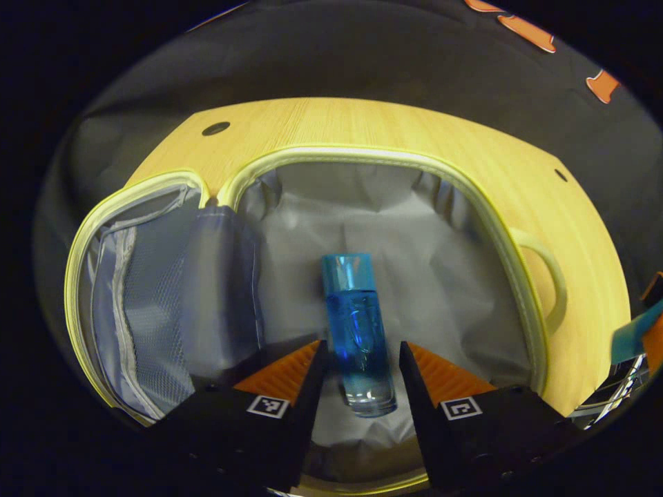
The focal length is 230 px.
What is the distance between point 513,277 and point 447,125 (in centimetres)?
43.3

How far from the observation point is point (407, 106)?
40.7 centimetres

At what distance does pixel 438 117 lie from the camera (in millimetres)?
394

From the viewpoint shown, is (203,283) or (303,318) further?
(303,318)

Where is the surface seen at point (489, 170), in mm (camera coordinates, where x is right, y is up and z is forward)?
(283, 170, 307)

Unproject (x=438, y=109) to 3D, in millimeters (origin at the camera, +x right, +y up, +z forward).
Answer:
(244, 395, 393)

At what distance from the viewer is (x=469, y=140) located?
1.164 feet

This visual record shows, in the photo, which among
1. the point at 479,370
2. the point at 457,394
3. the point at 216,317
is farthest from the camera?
the point at 479,370

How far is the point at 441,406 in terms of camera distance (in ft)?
0.183

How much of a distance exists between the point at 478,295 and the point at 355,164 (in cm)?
18.3

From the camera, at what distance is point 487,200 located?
0.163m

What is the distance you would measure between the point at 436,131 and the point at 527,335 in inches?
17.20

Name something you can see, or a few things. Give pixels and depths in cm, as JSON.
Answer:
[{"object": "table", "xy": [366, 125], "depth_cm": 34.9}]

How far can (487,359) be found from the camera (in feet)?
0.455

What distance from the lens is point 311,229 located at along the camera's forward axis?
220 mm

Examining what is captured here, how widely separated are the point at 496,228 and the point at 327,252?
0.160m

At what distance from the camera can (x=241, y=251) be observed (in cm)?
15.4

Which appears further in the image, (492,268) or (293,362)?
(492,268)
